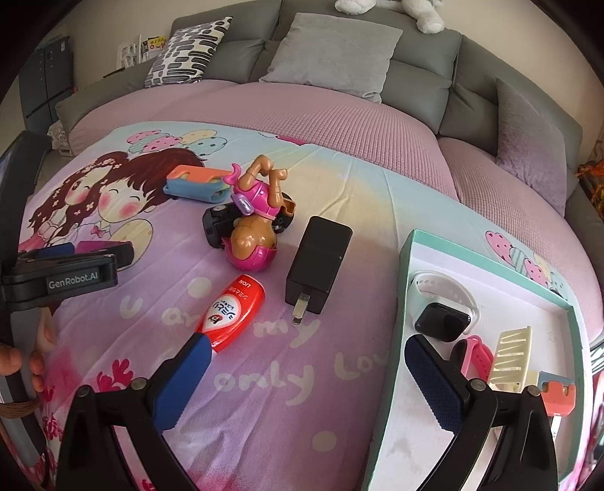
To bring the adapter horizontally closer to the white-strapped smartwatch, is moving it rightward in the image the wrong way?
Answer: no
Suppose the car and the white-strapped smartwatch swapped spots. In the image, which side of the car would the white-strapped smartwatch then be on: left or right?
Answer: left
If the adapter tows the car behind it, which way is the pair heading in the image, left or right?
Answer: right
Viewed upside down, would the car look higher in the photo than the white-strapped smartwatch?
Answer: no
